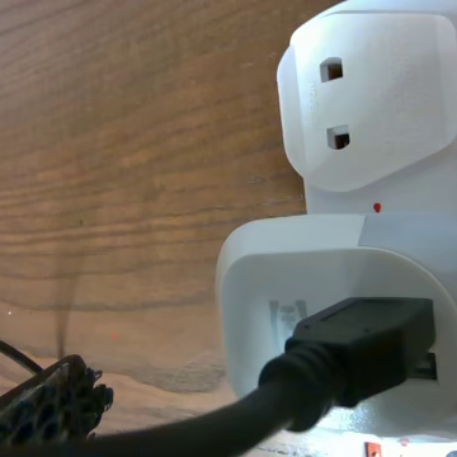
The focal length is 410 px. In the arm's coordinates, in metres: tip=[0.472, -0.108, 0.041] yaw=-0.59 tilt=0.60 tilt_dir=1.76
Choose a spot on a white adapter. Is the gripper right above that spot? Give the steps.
White adapter: pixel (302, 262)
Where the gripper would land: (282, 377)
Error right in the picture ≈ 0.008 m
Error up in the picture ≈ 0.027 m
Picture right, in the arm's axes = (cos(yaw), sin(yaw)) = (cos(-0.59), sin(-0.59)) = (0.831, -0.556)
Picture up, in the arm's axes = (-sin(yaw), cos(yaw)) = (0.556, 0.831)
Move = error right * picture right + error up * picture up = 0.008 * (0.831, -0.556) + 0.027 * (0.556, 0.831) = (0.022, 0.018) m
Goal = tip + move = (0.472, -0.108) + (0.022, 0.018) = (0.494, -0.090) m
Distance to move = sqrt(0.022^2 + 0.018^2) = 0.028 m
Lined up (within 0.02 m)? 0.028 >= 0.02, so no
